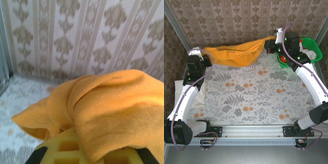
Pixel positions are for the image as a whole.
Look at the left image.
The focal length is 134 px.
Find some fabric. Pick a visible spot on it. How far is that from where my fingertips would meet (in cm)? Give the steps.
Where the fingertips would meet: pixel (90, 130), depth ~ 9.4 cm
Fabric: pixel (124, 106), depth ~ 7.3 cm
Ahead = object depth - fingertip depth = 7.3 - 9.4 = -2.1 cm
Right of the fingertips ~ 1.8 cm
Down from the fingertips ~ -2.1 cm
Straight-line distance = sqrt(ahead**2 + right**2 + down**2) = sqrt((-2.1)**2 + 1.8**2 + (-2.1)**2) = 3.5 cm
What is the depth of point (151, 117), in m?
0.07
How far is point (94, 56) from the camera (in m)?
0.48
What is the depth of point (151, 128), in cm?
6.3
